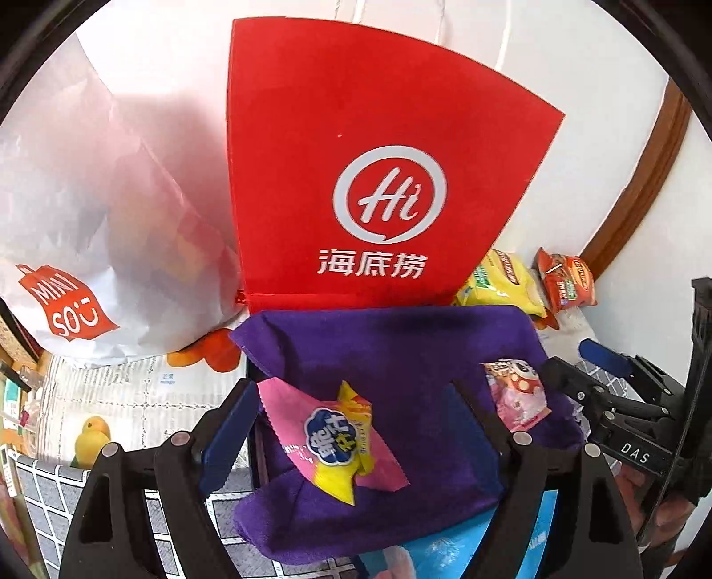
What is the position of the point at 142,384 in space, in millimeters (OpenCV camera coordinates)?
(-204, 73, 204)

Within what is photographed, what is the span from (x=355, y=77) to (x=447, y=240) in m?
0.152

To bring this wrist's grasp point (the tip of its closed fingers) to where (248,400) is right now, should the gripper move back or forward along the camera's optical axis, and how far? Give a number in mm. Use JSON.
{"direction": "back", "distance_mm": 33}

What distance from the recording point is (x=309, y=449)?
152 millimetres

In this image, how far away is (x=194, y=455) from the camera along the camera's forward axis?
63 mm

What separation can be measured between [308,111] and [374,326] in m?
0.204

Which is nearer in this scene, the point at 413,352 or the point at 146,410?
the point at 146,410

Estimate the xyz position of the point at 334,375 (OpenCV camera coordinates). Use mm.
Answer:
(-15, 61, 252)

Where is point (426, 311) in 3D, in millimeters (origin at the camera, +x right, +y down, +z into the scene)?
(80, 2, 283)

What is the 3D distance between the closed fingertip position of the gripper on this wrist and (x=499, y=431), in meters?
0.075

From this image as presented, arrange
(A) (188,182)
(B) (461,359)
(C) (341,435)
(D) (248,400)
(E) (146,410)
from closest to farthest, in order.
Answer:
(D) (248,400) < (C) (341,435) < (E) (146,410) < (A) (188,182) < (B) (461,359)

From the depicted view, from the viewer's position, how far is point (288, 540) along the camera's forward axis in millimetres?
133

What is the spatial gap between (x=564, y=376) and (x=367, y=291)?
0.604ft

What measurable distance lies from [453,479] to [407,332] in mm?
157

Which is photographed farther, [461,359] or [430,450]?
[461,359]

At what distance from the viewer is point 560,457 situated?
2.30 inches

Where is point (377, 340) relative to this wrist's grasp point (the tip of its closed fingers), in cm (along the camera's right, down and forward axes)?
(2.7, -0.3, 14.8)

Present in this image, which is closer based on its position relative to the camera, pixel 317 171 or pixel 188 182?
pixel 317 171

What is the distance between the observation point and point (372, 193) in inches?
6.99

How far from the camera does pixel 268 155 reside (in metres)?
0.141

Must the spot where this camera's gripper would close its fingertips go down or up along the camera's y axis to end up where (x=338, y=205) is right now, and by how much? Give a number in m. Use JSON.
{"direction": "up", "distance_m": 0.107}

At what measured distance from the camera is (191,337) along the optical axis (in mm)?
232

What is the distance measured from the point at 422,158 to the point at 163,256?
19.5cm

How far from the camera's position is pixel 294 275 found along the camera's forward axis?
9.04 inches

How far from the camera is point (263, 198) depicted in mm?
166

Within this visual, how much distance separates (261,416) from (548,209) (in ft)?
1.630

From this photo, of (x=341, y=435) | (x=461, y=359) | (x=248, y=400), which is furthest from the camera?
(x=461, y=359)
